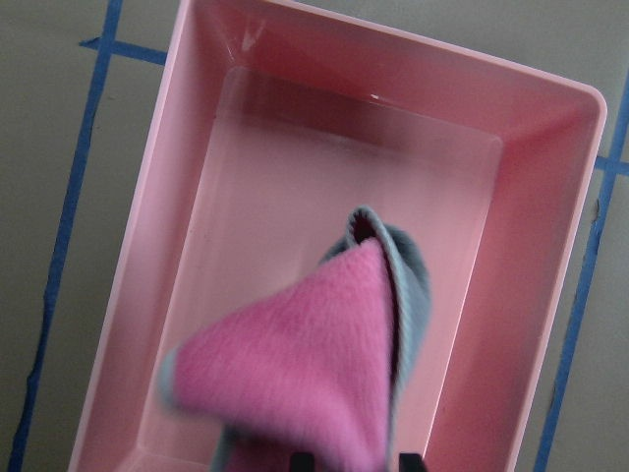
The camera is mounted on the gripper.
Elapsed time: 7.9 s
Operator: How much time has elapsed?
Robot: 7.9 s
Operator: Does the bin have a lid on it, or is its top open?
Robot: Its top is open.
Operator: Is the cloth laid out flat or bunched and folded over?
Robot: The cloth is bunched and folded over.
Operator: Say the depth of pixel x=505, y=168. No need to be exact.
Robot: By my estimate, pixel x=505, y=168 is 343 millimetres from the camera.
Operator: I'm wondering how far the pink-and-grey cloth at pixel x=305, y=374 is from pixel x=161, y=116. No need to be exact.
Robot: As the crow flies, pixel x=161, y=116 to the pink-and-grey cloth at pixel x=305, y=374 is 156 millimetres.
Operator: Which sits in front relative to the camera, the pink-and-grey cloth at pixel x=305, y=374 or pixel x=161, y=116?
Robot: Comparing the pink-and-grey cloth at pixel x=305, y=374 and pixel x=161, y=116, the smaller distance from the camera belongs to the pink-and-grey cloth at pixel x=305, y=374.
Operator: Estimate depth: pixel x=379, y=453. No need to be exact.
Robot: Pixel x=379, y=453 is at a depth of 165 millimetres.
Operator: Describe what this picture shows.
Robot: A pink and grey cloth is in or just above a pink rectangular bin, which sits on a grey surface marked with blue tape, with dark gripper tips just visible at the bottom edge.
